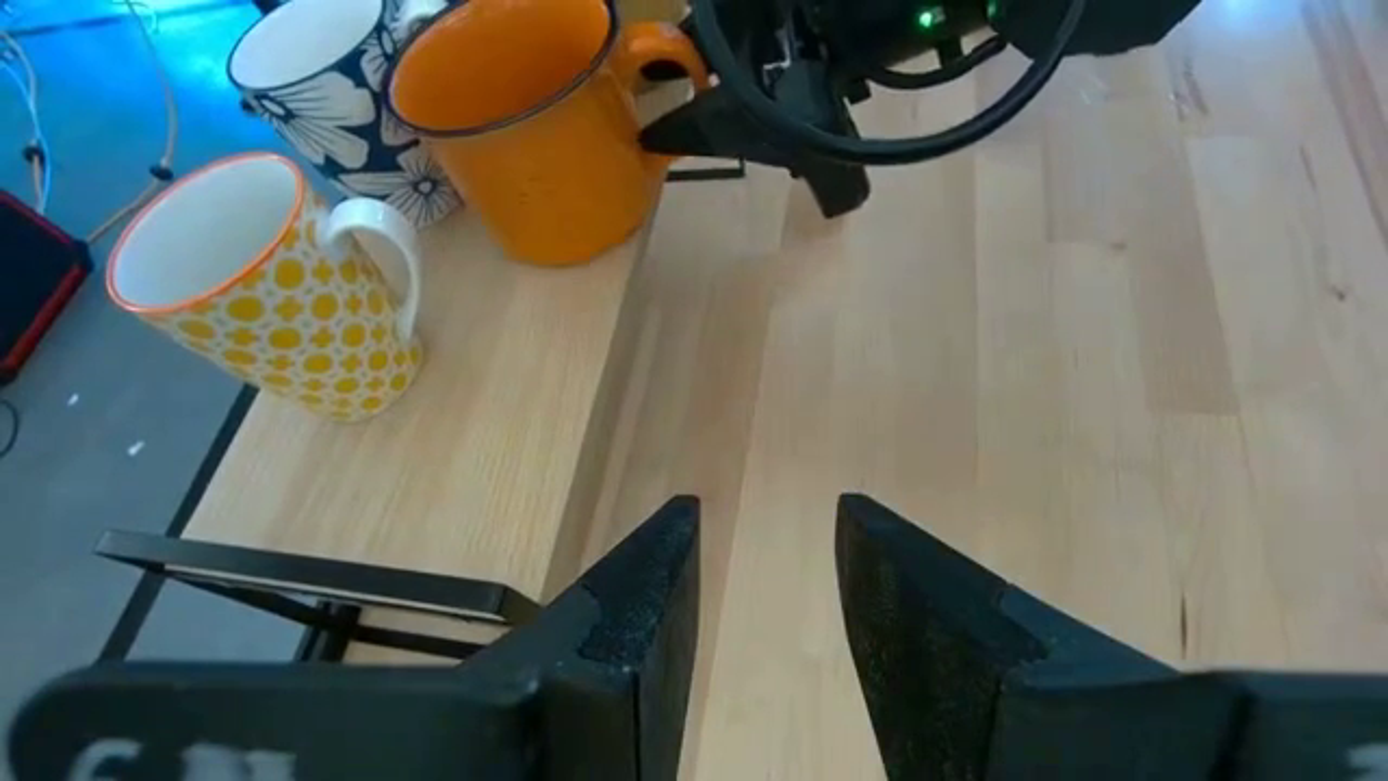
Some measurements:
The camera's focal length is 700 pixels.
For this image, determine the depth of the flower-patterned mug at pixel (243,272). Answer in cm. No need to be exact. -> 26 cm or so.
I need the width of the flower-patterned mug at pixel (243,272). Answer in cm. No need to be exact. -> Just about 8 cm.
